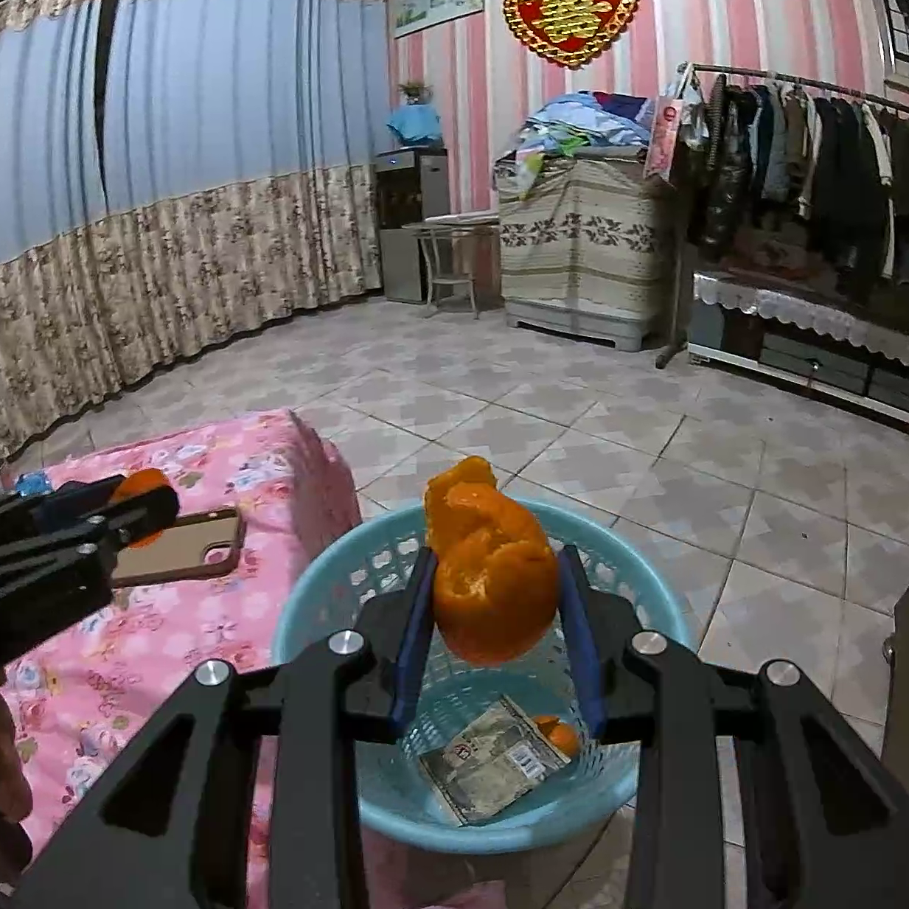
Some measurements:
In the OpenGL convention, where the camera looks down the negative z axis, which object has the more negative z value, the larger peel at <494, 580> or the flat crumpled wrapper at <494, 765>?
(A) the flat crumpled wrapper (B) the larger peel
A
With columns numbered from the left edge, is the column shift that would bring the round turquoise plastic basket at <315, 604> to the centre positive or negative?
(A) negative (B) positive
B
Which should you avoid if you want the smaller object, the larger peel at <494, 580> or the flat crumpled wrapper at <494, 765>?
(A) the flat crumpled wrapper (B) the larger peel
A
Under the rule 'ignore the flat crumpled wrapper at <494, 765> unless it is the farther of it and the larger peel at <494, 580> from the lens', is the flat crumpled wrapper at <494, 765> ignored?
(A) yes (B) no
B
